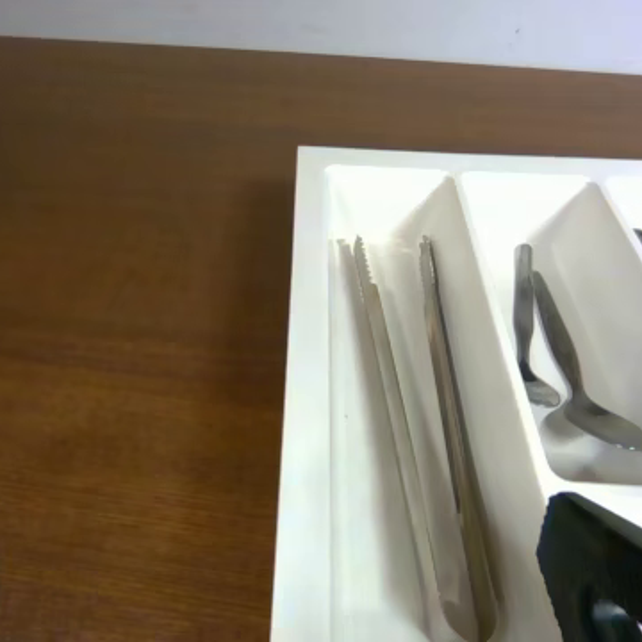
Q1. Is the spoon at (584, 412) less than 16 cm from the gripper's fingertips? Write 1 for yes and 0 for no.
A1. 0

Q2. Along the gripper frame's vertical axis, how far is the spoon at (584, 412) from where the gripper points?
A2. down: 8.5 cm

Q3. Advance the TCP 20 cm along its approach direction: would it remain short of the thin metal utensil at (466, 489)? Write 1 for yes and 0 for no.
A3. 0

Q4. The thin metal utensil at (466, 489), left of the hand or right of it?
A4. right

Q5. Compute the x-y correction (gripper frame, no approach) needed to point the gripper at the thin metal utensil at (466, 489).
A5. right: 8.4 cm; down: 10.0 cm

